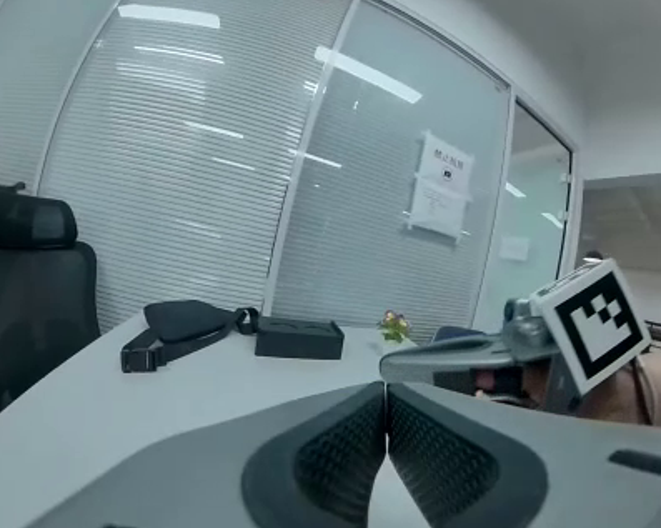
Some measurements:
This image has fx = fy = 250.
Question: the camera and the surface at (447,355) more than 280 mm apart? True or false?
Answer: False

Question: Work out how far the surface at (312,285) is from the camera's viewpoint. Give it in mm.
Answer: About 1012 mm.

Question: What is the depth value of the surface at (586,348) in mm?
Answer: Approximately 92 mm.

